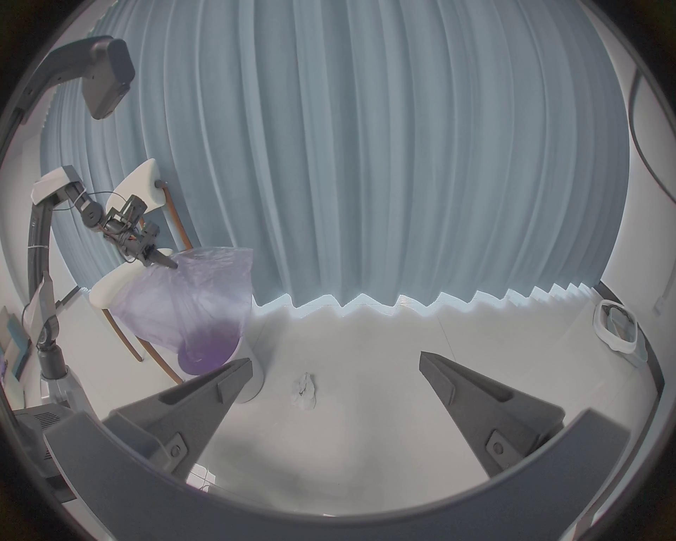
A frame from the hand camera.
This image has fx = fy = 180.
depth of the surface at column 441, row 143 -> About 45.5cm.
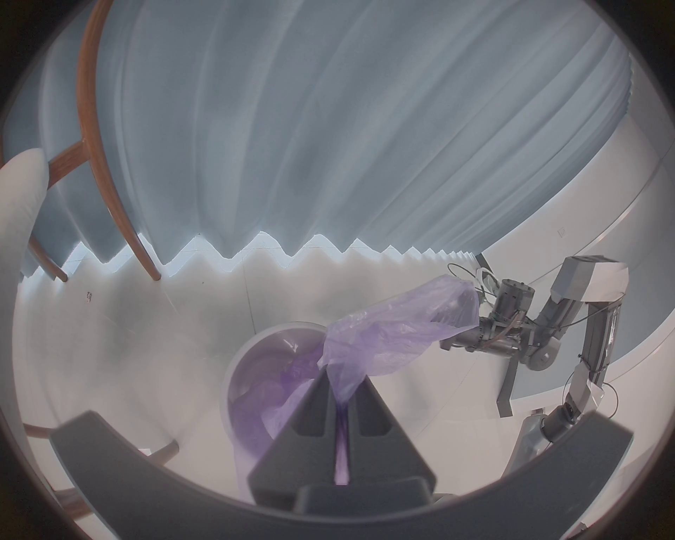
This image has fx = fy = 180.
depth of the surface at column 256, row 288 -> About 51.3cm.
